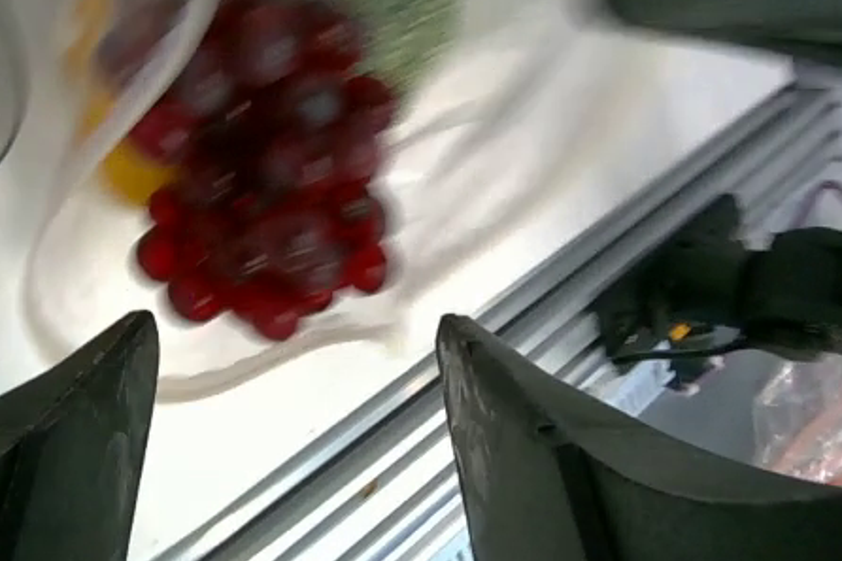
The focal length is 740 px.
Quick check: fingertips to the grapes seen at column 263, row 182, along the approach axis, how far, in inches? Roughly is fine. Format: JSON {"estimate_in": 3}
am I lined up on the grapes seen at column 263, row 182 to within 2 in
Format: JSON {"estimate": true}
